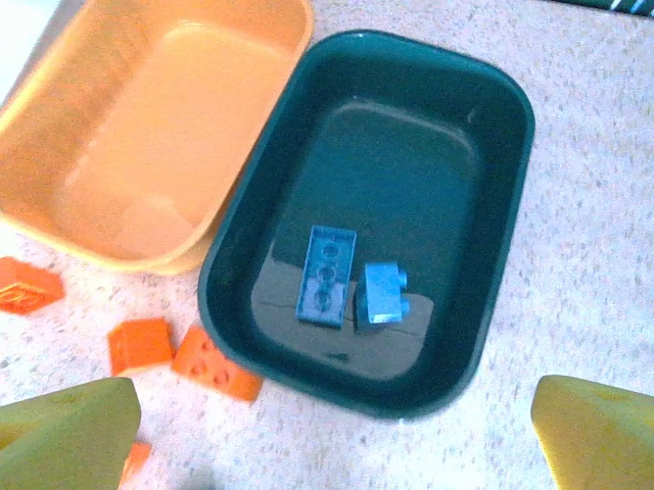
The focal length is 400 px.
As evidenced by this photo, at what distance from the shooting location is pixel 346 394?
224 mm

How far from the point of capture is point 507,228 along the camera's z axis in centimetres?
23.8

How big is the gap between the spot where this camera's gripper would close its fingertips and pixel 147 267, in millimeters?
175

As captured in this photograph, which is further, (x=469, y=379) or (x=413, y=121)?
(x=413, y=121)

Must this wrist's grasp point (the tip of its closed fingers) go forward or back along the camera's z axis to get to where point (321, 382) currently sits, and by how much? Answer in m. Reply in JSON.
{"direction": "forward", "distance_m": 0.168}

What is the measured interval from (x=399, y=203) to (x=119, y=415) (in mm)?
256

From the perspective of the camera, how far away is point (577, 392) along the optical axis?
0.079m

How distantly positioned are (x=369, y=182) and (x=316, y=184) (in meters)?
0.042

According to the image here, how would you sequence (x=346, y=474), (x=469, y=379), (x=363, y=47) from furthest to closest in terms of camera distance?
(x=363, y=47), (x=346, y=474), (x=469, y=379)

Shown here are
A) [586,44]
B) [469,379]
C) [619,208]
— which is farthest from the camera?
[586,44]

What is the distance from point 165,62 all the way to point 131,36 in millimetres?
31

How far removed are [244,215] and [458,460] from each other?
21.2cm

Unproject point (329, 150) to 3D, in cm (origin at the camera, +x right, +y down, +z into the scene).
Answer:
(0.1, -8.0, 32.3)

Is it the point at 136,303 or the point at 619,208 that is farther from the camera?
the point at 619,208

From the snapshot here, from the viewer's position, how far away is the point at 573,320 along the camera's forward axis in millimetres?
288

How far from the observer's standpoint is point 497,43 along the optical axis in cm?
36.0

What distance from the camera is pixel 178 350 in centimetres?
27.1

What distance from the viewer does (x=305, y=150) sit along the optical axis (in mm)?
318

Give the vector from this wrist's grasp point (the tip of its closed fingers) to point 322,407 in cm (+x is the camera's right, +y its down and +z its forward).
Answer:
(-0.6, 7.3, 17.7)

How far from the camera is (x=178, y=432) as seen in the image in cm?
26.4

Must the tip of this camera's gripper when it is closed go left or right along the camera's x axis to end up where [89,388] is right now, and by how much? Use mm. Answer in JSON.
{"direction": "left", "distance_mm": 51}

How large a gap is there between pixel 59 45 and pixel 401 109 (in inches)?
10.00

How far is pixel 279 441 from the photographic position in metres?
0.263

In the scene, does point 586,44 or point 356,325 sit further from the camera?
point 586,44

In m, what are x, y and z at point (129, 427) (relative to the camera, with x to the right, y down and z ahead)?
(-0.046, 0.041, 0.091)

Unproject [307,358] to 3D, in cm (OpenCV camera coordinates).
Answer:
(-1.5, 7.6, 27.7)

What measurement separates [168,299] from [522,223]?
0.274m
